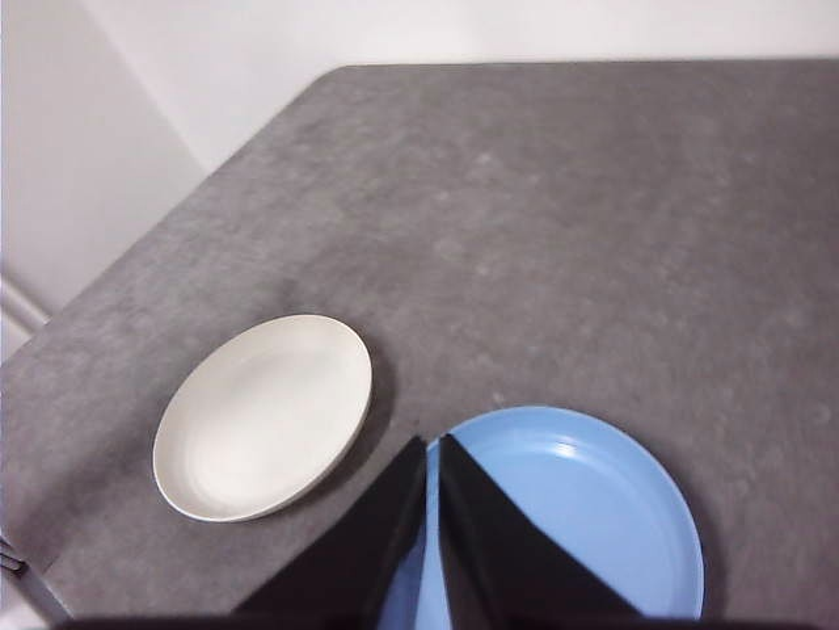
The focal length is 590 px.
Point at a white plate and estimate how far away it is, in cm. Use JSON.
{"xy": [264, 416], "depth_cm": 51.8}
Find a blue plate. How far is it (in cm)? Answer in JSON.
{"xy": [577, 525], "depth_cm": 37.2}
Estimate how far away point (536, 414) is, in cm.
41.3
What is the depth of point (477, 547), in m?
0.080
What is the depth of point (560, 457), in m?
0.402
